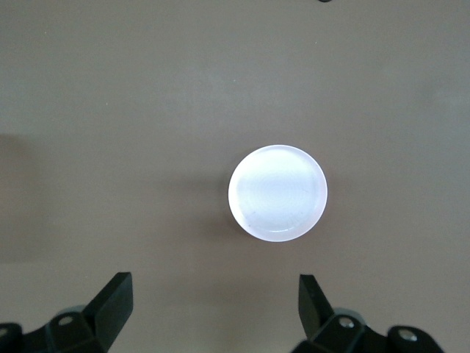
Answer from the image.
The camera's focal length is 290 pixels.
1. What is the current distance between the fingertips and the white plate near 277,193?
About 40 cm.
